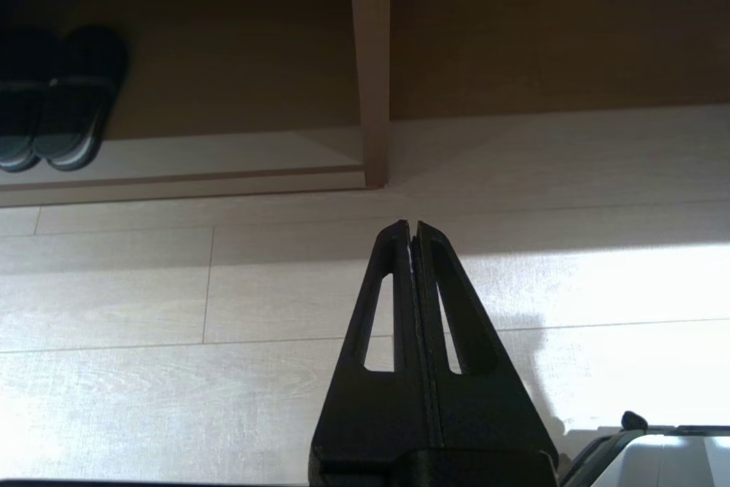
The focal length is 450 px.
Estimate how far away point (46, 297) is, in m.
0.720
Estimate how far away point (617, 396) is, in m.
0.641
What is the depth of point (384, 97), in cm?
54.9
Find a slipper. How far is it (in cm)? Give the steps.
Location: (92, 65)
Endpoints: (49, 88), (111, 107)
Size in pixels = √((111 − 49)² + (107 − 88)²) = 65 px
True size ≈ 9.9 cm
Distance from the camera = focal length × true size ÷ size in pixels = 450 × 9.9 ÷ 65 = 68.5 cm
